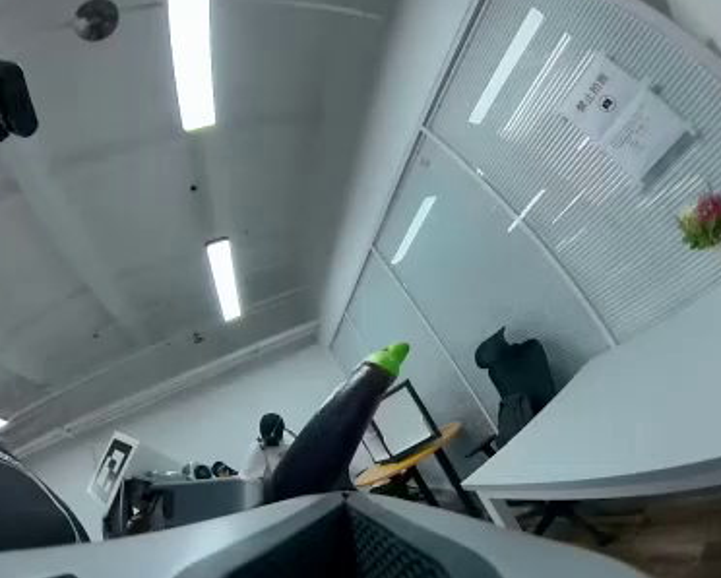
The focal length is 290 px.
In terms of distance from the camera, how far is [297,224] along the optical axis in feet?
13.388

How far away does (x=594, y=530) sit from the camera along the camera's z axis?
0.848 m

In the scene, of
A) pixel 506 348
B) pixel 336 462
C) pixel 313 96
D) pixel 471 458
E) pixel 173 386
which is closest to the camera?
pixel 336 462

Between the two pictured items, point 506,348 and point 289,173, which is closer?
point 506,348

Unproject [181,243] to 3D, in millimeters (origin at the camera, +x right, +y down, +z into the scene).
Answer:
(-2180, -633, 3335)

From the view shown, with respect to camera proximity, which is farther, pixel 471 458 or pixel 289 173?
pixel 289 173

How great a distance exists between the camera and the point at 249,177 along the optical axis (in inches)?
126.54

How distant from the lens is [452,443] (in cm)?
257.0

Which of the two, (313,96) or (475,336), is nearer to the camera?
(475,336)

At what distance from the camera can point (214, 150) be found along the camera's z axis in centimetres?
277.1

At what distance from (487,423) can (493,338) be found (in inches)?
36.76

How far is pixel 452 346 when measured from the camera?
227.9 cm

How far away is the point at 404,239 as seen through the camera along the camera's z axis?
97.06 inches

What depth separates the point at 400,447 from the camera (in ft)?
6.245

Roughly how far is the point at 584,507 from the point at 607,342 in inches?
39.52

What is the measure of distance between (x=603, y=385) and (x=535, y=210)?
952 mm

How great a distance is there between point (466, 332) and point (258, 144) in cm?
275.2

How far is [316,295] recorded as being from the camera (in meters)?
4.516

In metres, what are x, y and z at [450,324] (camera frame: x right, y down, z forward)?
(0.710, 0.267, 2.245)

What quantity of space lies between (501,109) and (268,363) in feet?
14.482

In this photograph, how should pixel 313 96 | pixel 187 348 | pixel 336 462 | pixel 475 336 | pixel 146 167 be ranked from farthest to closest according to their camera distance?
pixel 187 348, pixel 313 96, pixel 146 167, pixel 475 336, pixel 336 462

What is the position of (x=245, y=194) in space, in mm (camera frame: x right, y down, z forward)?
(-1334, -1138, 3357)

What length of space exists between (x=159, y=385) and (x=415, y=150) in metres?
4.312
